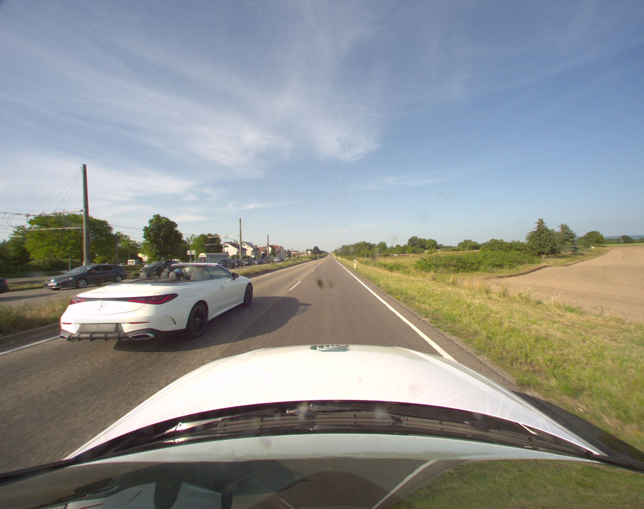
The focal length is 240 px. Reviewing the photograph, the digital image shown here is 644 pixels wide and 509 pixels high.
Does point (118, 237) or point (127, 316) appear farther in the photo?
point (118, 237)

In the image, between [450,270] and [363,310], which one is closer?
[363,310]

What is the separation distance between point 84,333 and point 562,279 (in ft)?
90.5

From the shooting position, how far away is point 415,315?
633 centimetres

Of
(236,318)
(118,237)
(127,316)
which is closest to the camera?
(127,316)

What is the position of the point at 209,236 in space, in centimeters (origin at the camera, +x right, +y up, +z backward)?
(-3233, 442, -6668)

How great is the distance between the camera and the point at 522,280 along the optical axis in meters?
20.3

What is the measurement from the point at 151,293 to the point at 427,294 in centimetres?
881

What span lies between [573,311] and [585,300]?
3.66 m

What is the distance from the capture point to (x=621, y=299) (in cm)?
1042

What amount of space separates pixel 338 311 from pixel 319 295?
2.97 meters

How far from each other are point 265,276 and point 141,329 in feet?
53.8

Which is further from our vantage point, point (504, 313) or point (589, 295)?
point (589, 295)

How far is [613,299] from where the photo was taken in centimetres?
1065

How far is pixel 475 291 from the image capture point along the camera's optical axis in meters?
11.0

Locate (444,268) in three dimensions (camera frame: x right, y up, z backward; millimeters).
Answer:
(12071, -1587, -24616)

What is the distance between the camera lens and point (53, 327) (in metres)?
2.63

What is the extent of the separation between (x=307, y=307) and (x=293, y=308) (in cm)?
45

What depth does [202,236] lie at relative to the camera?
215 ft

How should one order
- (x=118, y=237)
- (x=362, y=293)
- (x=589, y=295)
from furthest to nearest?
1. (x=118, y=237)
2. (x=589, y=295)
3. (x=362, y=293)

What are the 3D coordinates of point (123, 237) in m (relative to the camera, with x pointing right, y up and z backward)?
(-40.14, 3.05, -47.69)

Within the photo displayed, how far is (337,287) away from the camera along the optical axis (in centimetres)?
1224

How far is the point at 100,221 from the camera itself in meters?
41.0
